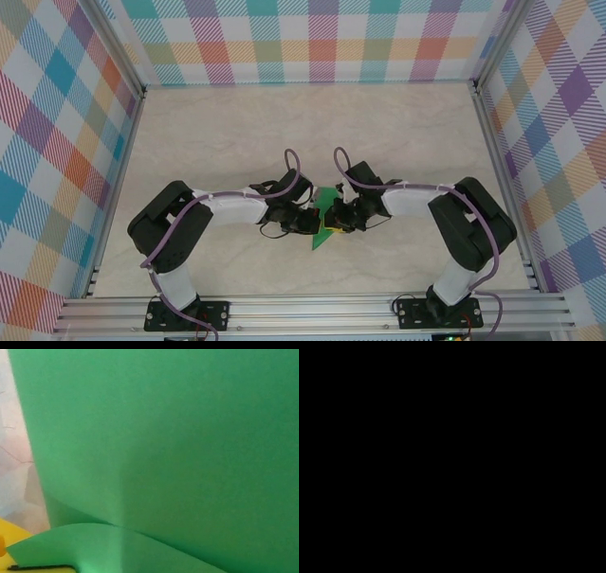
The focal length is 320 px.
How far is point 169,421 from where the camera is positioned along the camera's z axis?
2.55 inches

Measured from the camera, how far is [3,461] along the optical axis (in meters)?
0.11

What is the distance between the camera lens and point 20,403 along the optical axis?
92 millimetres

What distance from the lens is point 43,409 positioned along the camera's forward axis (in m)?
0.09

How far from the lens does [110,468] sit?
3.10 inches

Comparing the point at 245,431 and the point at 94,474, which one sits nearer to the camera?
the point at 245,431

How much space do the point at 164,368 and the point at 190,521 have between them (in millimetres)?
32

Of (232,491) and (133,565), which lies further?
(133,565)

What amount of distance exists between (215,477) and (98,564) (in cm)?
5.1

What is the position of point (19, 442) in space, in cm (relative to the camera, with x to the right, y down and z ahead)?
(-4.3, -0.6, 10.2)

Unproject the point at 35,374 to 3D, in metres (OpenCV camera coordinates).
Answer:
(-0.030, -0.023, 0.083)

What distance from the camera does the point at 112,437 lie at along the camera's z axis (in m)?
0.07

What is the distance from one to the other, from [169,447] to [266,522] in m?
0.02

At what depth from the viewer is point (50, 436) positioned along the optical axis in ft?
0.29

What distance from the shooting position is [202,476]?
0.07 metres

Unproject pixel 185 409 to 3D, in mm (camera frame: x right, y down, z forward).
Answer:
(7, -10, 62)

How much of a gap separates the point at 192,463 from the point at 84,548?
0.05 meters

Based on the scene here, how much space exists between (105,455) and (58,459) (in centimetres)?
2.0

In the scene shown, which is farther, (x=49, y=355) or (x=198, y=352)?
(x=49, y=355)

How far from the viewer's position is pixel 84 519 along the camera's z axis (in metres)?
0.09
